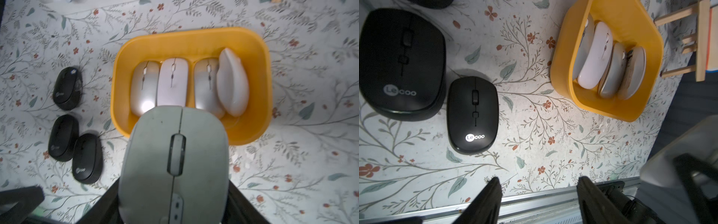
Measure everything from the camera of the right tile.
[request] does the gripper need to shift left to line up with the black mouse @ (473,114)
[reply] Yes.
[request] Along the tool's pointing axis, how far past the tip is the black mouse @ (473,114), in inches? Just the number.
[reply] 2.6
